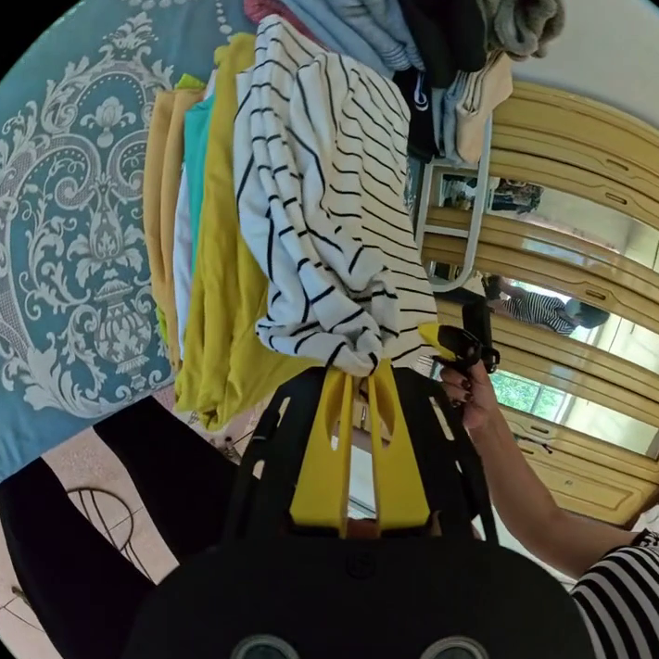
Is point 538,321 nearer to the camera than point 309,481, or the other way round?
point 309,481
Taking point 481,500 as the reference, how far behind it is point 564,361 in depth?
73.9 centimetres
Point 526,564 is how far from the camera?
3.1 centimetres
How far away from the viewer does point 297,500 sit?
6.1 centimetres
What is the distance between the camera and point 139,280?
27.1 centimetres
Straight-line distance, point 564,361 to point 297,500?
123.0 centimetres
